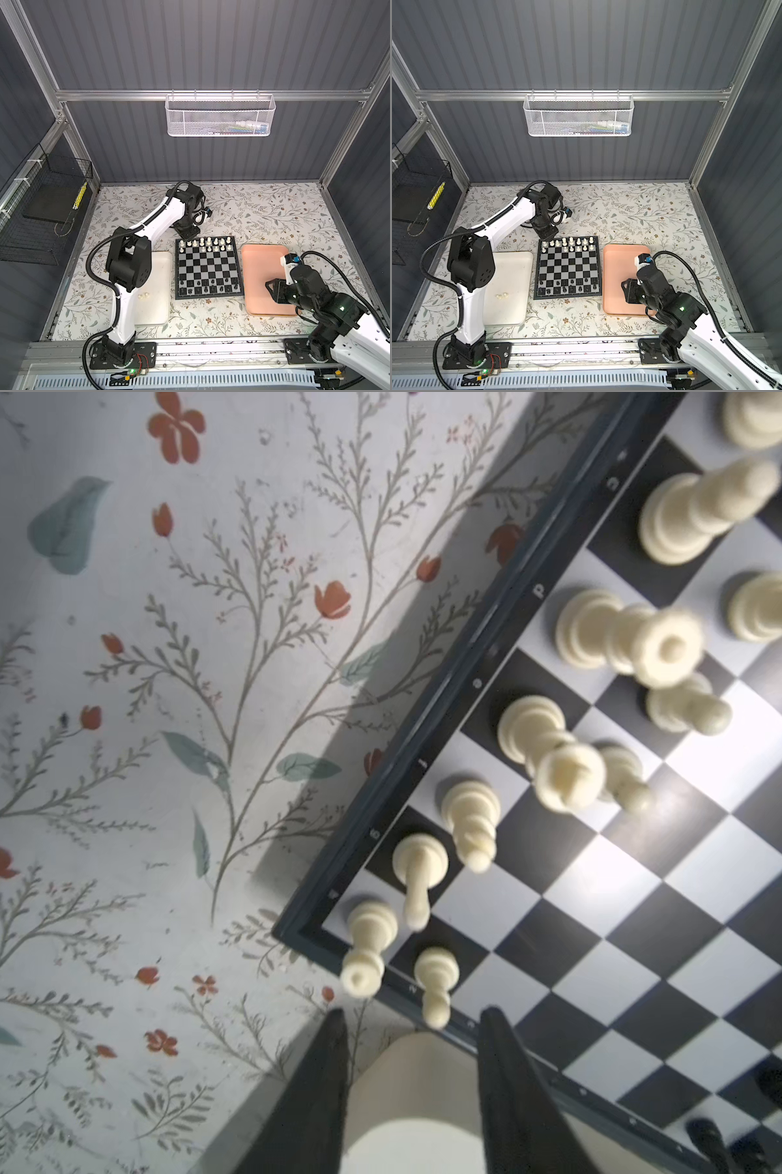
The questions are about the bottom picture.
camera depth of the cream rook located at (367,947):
14 cm
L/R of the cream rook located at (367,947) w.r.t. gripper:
left
